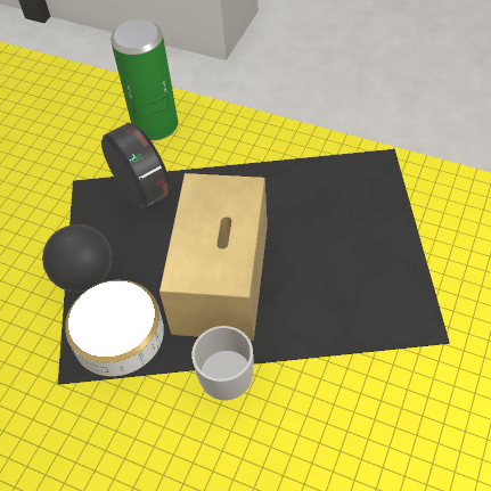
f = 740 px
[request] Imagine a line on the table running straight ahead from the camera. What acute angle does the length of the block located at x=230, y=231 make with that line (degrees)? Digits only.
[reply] 11
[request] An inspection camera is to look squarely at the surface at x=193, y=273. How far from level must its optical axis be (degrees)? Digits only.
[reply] 90
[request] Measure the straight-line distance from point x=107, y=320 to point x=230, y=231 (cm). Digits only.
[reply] 13.6
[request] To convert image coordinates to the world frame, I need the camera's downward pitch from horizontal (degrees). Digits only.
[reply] 55
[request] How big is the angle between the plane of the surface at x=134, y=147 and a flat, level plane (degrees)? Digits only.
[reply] 19
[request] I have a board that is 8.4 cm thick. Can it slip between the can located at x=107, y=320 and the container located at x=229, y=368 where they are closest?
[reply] no
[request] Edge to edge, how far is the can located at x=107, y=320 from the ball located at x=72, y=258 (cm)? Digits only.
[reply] 0.4
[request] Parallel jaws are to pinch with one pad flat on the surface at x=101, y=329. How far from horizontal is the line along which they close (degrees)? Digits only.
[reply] 90
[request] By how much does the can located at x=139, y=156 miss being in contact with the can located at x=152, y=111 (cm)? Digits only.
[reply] 3.3
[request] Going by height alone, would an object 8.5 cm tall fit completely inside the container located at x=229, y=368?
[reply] no
